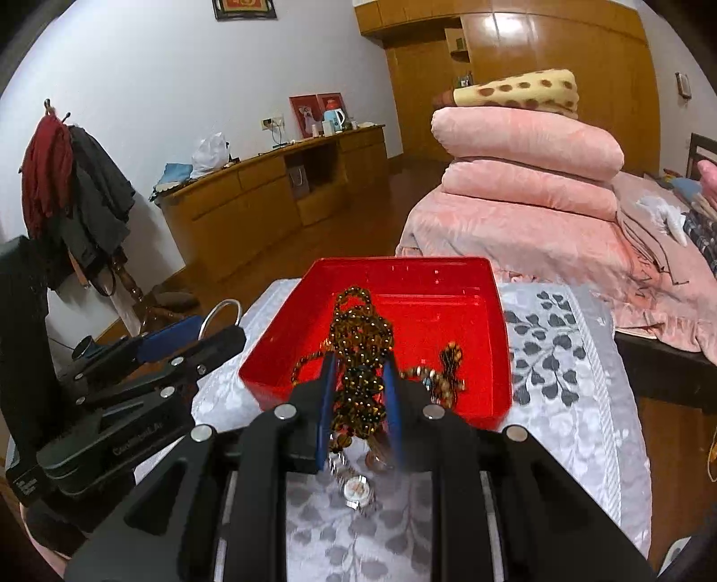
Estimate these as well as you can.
[INFO] the patterned cloth at x=560, y=358 camera depth: 25 cm
[INFO] deeper object, the spot at pixel x=533, y=288 vs the spot at pixel x=505, y=192: The spot at pixel x=505, y=192
[INFO] distance camera to the spot at pixel x=373, y=300: 41 cm
[INFO] the spot at pixel x=469, y=171 distance from lens: 78 cm
[INFO] range the patterned cloth at x=560, y=358 to the spot at pixel x=438, y=193: 77 cm
